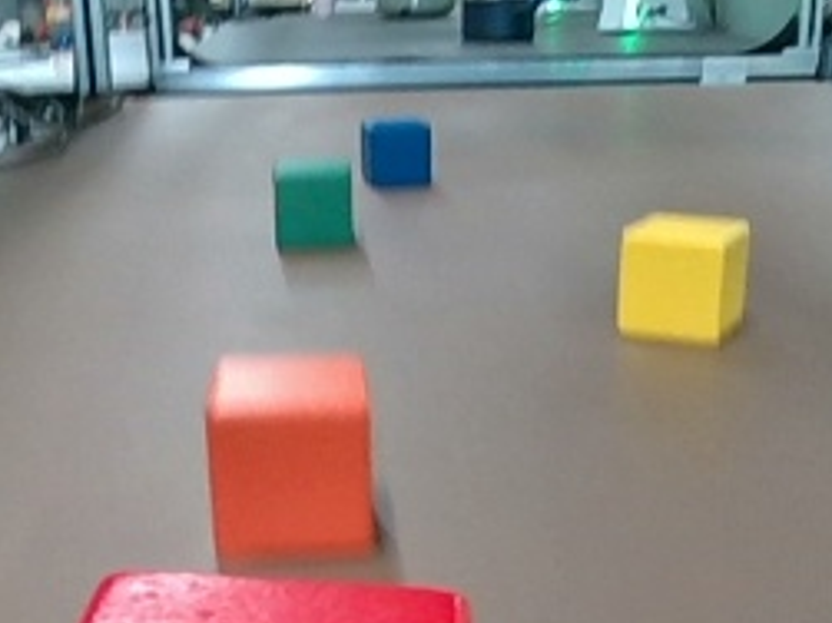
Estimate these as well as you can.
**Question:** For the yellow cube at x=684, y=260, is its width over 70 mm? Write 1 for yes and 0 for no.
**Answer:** 0

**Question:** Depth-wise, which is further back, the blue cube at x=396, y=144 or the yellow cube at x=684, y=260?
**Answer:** The blue cube.

